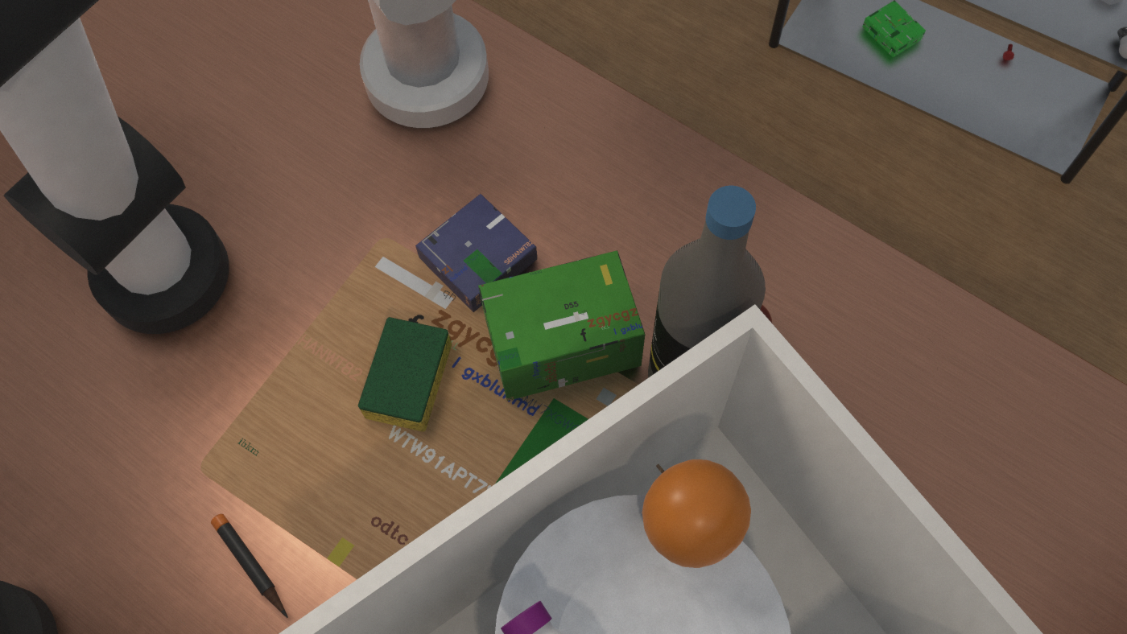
Work out how far the sponge at (405, 374) is from the camera's viewpoint.
A. 93.0 cm
B. 48.9 cm
C. 25.8 cm
Answer: A
What depth does the camera see the marker at (247, 561) at?
A. 88.8 cm
B. 169.7 cm
Answer: A
Find which of the bottle at (707, 279) and the spot at (1096, 53) lies farther from the camera.
A. the spot at (1096, 53)
B. the bottle at (707, 279)
Answer: A
Can you tell me whether the spot at (333, 100) or the spot at (774, 573) is closer to the camera?
A. the spot at (333, 100)
B. the spot at (774, 573)
Answer: B
distance from the box at (476, 250) to the bottle at (707, 279)?
A. 58.9 cm
B. 30.2 cm
Answer: B
